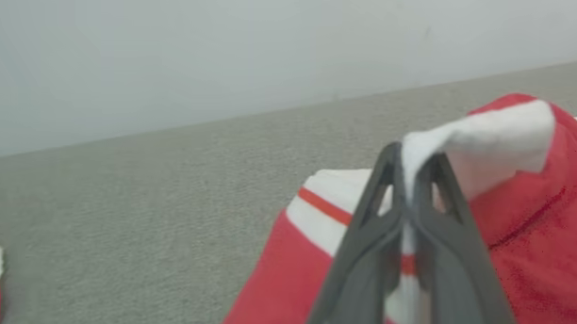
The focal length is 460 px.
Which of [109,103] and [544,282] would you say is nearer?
[544,282]

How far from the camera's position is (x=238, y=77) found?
541 mm

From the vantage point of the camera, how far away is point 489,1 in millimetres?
514

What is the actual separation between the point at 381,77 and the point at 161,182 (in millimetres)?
321

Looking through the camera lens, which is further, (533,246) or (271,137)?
(271,137)

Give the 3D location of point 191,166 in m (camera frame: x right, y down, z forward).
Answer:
(-0.063, 0.003, 0.338)

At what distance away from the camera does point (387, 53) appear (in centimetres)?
53.9

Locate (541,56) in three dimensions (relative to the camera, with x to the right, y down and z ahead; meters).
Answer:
(0.338, -0.144, 0.554)

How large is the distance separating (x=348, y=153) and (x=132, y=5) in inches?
11.94

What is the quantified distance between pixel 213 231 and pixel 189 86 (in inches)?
11.94

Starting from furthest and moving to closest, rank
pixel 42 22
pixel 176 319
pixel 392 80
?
pixel 392 80 → pixel 42 22 → pixel 176 319

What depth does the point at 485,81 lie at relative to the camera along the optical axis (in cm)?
40.5

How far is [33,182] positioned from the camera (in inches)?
14.14

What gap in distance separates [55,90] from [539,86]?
1.592 ft

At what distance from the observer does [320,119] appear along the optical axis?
0.372 m

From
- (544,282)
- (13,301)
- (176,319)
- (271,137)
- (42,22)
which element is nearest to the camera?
(544,282)

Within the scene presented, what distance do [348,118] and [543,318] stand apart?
0.250 meters

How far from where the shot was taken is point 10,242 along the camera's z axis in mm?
299

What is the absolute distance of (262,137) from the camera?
14.16 inches

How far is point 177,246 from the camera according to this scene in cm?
26.7

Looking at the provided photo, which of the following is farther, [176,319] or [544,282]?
[176,319]

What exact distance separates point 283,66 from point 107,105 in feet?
0.624

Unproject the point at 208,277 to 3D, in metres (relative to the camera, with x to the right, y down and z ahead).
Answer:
(-0.037, 0.057, 0.243)
